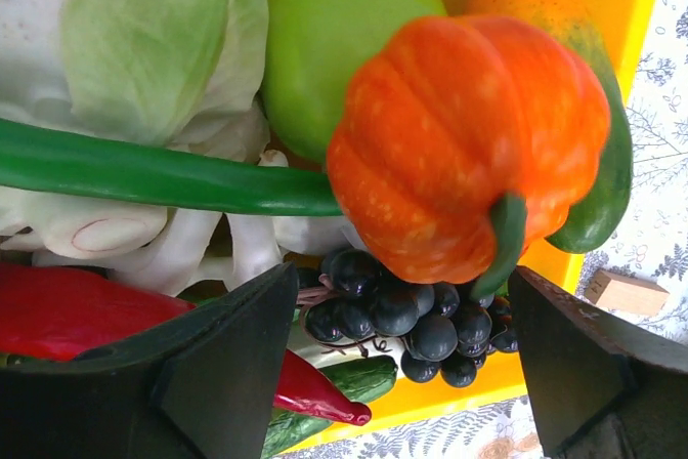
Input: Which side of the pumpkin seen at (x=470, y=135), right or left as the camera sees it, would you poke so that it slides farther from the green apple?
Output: Left
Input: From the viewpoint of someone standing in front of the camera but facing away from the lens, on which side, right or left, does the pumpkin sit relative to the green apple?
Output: Right
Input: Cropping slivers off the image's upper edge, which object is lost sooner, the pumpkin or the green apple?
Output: The green apple
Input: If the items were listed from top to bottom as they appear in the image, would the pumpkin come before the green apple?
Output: No
